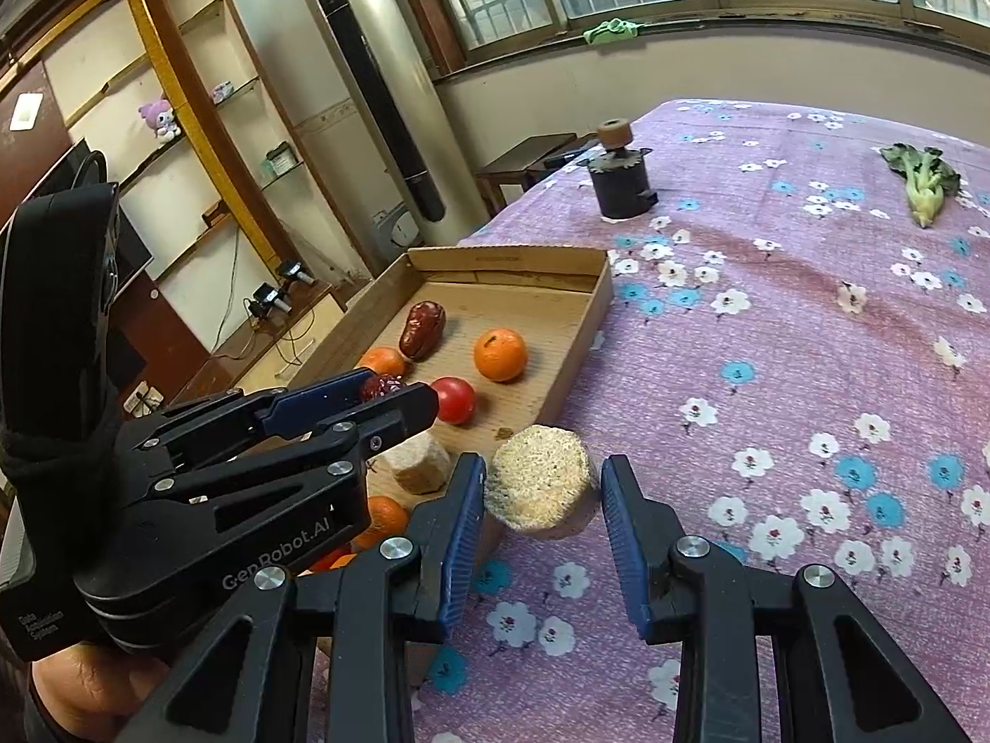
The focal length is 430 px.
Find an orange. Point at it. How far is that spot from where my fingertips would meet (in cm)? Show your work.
Where the fingertips would meet: pixel (543, 474), depth ≈ 12.9 cm
Orange: pixel (499, 351), depth ≈ 27.5 cm
Ahead = object depth - fingertip depth = 27.5 - 12.9 = 14.6 cm
Right of the fingertips ≈ -2.7 cm
Down from the fingertips ≈ -3.9 cm
Distance = sqrt(ahead^2 + right^2 + down^2) = sqrt(14.6^2 + (-2.7)^2 + (-3.9)^2) = 15.4 cm
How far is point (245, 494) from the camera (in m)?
0.08
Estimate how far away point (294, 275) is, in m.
1.69
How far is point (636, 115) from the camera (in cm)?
136.1
